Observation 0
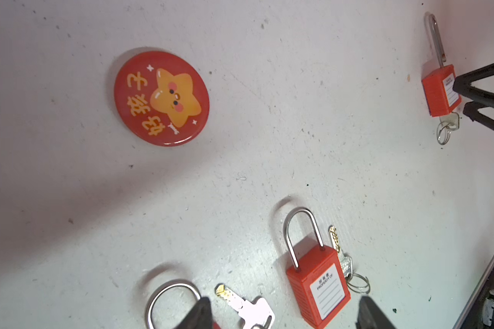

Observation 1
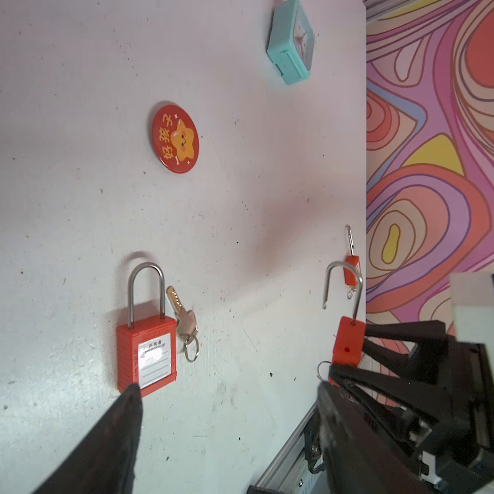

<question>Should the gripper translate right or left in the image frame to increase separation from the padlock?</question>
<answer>right</answer>
